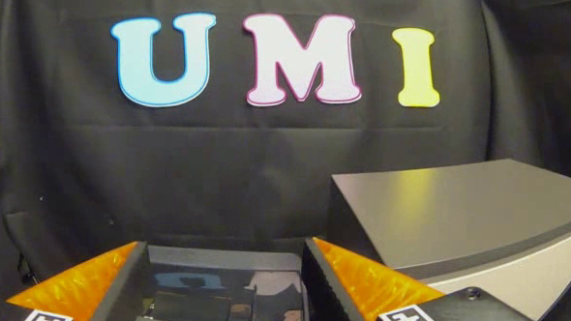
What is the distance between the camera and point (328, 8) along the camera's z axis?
0.895 m

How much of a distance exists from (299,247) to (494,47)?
3.428 feet

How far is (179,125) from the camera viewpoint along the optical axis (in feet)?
2.843

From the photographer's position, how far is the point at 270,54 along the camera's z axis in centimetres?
88.4

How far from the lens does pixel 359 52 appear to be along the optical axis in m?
0.931

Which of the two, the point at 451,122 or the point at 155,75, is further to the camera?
the point at 451,122

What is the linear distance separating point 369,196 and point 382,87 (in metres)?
0.662

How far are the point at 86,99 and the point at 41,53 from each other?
26.2 centimetres

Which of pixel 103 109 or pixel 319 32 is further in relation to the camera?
pixel 319 32

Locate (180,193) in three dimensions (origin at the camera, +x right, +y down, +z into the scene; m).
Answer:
(-0.303, 0.118, 0.891)

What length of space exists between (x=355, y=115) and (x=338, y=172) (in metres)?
0.206

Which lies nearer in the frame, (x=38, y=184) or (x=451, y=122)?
(x=38, y=184)

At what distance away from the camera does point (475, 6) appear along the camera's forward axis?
0.916 meters

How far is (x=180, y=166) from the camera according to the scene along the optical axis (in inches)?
34.73

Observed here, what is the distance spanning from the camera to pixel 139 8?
0.787 meters

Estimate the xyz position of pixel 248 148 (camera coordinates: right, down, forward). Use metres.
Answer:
(-0.107, -0.039, 0.912)

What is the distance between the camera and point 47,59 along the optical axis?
2.450ft
